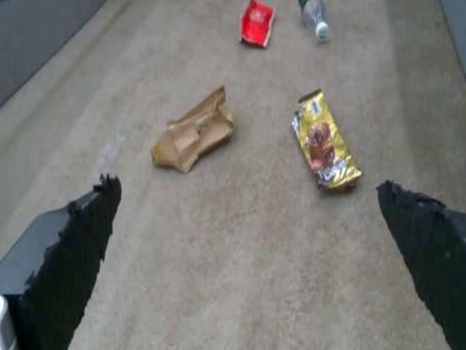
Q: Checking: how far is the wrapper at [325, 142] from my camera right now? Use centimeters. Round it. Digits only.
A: 59
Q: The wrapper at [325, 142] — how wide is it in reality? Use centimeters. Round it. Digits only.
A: 8
